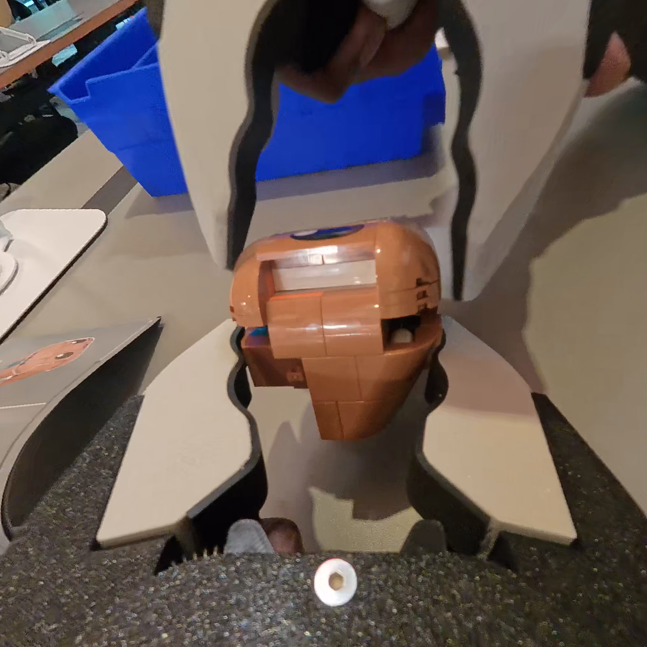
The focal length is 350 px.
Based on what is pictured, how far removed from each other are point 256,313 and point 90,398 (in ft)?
0.634

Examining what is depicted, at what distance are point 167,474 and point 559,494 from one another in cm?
7.5

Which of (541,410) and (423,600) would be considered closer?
(423,600)

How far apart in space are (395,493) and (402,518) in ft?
0.035

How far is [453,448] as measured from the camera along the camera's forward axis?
7.1 cm

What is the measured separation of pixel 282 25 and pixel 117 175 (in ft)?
1.344

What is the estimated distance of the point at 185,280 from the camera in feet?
0.917

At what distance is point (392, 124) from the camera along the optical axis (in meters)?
0.281

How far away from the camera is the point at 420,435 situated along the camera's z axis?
75 millimetres

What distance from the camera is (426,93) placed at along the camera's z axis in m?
0.260

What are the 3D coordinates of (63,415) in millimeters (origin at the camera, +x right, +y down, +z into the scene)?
(-165, 60, 228)

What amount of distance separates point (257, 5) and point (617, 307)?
0.678ft

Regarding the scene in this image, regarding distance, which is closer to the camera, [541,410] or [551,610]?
[551,610]

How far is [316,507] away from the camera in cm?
15.6

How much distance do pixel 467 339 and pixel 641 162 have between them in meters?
0.247

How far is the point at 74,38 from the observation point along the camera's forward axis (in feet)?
5.000

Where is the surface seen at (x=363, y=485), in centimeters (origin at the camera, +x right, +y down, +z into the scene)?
(1.9, 7.6, 15.7)

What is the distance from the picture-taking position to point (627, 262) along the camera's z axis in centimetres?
19.5

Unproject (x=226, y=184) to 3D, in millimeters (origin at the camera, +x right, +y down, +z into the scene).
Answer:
(-25, -35, 95)

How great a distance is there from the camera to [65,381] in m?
0.187
